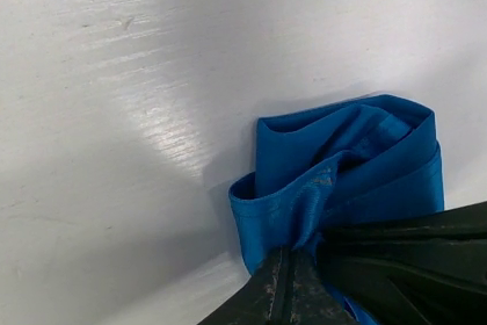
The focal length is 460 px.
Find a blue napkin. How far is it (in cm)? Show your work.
Pixel: (357, 160)
Opposite edges: (320, 108), (347, 225)
Apparent span = √((347 − 320)² + (225 − 108)²) = 120 px
Actual span ≈ 4.2 cm
Distance from the camera = focal length × actual span ÷ apparent span = 460 × 4.2 ÷ 120 = 16.1 cm
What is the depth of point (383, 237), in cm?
14.7
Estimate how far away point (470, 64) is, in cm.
19.2
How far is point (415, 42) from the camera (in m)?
0.171
